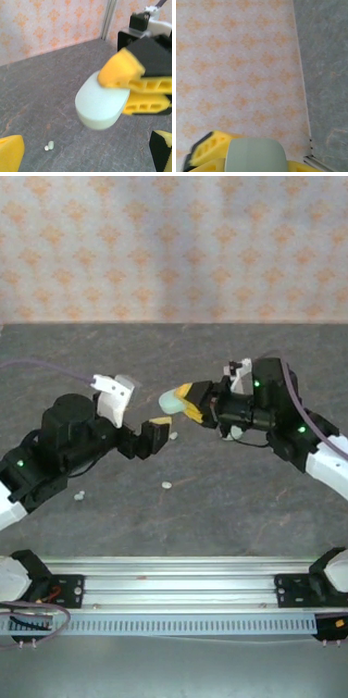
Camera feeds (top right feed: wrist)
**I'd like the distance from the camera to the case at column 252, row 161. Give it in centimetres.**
Maybe 7.9 centimetres.

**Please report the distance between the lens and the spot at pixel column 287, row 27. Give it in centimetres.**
Roughly 77.1 centimetres.

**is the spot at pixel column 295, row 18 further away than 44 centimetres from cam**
yes

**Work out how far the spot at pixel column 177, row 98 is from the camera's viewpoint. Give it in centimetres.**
It's roughly 66.0 centimetres from the lens.

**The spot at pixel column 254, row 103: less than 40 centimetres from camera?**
no

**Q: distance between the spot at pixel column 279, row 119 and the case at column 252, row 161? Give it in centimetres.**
I'd say 67.6 centimetres.

